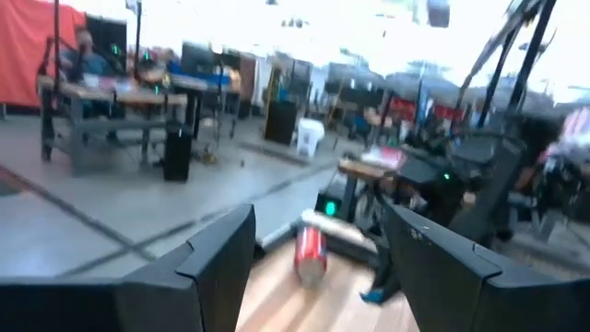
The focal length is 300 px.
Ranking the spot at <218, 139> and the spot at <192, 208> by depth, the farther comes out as the spot at <218, 139>.
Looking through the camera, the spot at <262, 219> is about 2.80 m away.
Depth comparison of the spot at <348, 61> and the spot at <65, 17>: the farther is the spot at <348, 61>.
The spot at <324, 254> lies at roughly 0.59 m from the camera.
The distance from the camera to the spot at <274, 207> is 3.15 m.
